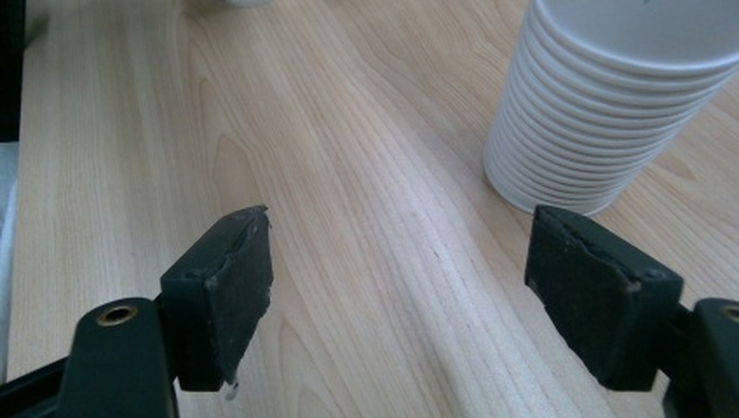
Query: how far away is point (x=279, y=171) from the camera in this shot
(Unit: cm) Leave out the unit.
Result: 22
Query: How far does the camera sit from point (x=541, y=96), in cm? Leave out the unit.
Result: 14
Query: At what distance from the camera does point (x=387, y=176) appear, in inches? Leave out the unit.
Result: 8
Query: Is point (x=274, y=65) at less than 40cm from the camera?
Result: Yes.
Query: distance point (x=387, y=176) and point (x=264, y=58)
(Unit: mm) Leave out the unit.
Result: 138
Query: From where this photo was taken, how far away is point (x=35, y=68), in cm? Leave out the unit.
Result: 28
